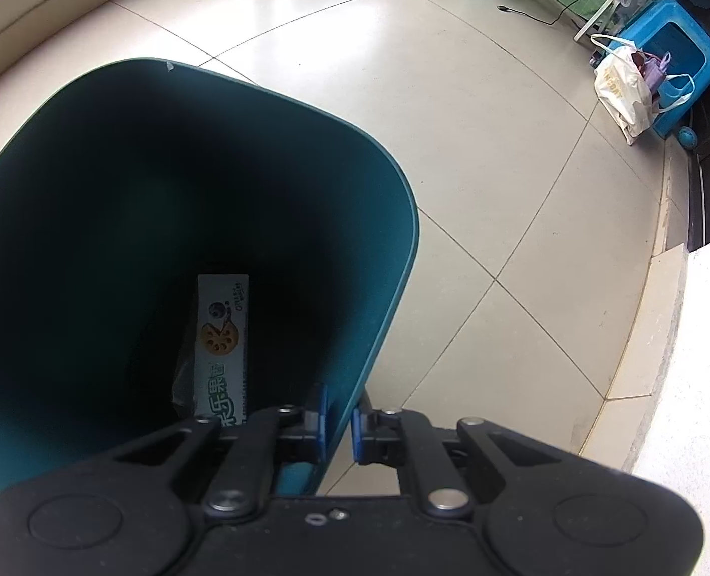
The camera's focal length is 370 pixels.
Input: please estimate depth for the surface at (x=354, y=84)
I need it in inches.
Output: 20.3 inches.
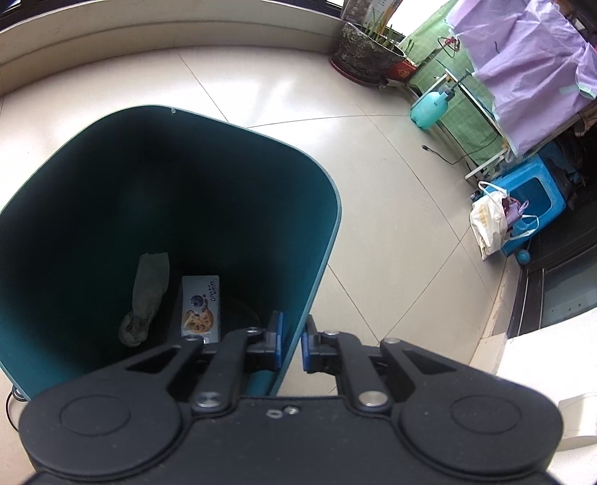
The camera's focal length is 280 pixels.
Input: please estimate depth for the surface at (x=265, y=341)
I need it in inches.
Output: 3.7 inches.
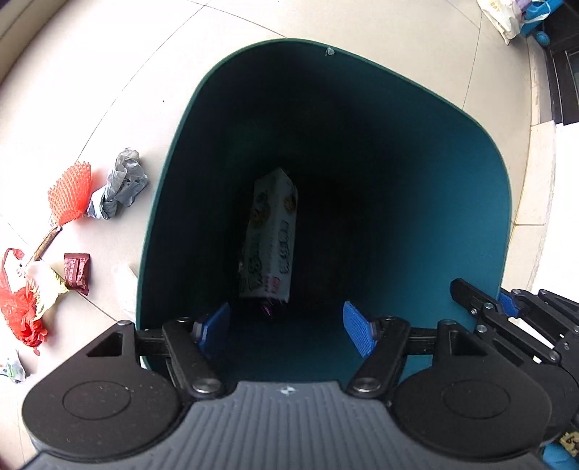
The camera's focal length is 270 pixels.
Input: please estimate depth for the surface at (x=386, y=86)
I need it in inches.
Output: 5.8 inches.
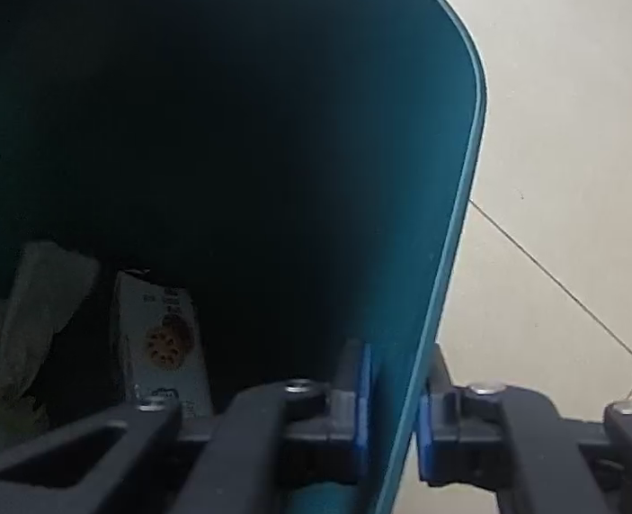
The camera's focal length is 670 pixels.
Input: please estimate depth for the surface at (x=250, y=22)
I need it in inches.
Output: 7.4 inches.
